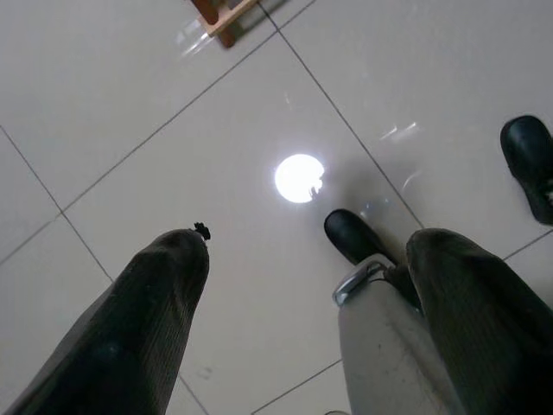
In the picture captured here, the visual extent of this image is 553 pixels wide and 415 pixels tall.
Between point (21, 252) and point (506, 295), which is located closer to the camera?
point (506, 295)

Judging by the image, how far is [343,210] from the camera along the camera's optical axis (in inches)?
24.32

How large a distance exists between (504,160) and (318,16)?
0.41 m

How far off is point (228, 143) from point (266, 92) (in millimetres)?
120

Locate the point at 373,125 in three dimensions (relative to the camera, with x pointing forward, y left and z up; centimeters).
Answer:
(63.5, -17.0, 14.7)

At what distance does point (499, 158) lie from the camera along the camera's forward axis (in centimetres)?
61.5

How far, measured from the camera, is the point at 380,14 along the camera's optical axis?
0.60 meters

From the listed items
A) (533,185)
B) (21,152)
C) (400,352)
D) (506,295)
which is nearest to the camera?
(506,295)

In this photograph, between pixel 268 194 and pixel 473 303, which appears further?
pixel 268 194

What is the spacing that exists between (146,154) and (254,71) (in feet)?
0.89

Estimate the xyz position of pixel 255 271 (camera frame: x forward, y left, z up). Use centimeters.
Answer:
(70.4, 4.8, -12.9)

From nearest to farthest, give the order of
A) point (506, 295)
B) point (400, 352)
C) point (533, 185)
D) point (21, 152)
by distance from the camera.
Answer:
point (506, 295), point (400, 352), point (533, 185), point (21, 152)

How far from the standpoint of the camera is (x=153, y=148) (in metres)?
0.70

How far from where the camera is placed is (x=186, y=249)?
8.5 centimetres

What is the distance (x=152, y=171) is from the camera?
2.322 feet

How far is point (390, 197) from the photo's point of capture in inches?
25.42

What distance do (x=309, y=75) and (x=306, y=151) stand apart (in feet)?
0.45

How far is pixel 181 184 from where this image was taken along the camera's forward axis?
703 mm

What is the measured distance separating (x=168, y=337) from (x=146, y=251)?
0.066ft

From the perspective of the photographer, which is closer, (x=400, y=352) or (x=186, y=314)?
(x=186, y=314)

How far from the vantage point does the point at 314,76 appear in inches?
25.08

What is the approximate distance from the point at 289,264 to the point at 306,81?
1.133 feet

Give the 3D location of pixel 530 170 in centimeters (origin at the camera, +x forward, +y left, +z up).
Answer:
(57.1, -41.0, 5.9)
